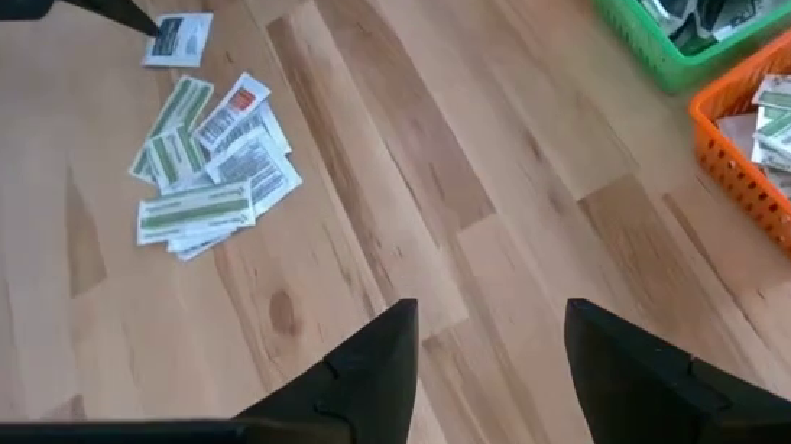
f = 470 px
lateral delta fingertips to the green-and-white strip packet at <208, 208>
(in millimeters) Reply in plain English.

The left/right displacement of the green-and-white strip packet at <208, 208> relative to the tool tip is 183 mm to the left.

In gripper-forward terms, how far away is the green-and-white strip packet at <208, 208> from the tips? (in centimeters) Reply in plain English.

Depth-wise, along the approach, the green-and-white strip packet at <208, 208> lies in front of the fingers by 21.7 cm.

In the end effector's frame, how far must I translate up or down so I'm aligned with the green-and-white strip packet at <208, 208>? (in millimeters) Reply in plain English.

The gripper's vertical error to the green-and-white strip packet at <208, 208>, expressed in its own frame, is 41 mm down.

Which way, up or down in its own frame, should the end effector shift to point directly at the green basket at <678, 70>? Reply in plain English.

In gripper coordinates, pointing straight at the green basket at <678, 70> requires the gripper to move up.

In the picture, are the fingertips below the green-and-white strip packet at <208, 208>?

Yes.

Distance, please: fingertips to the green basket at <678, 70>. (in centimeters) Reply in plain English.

The separation between the fingertips and the green basket at <678, 70> measures 20.3 cm.

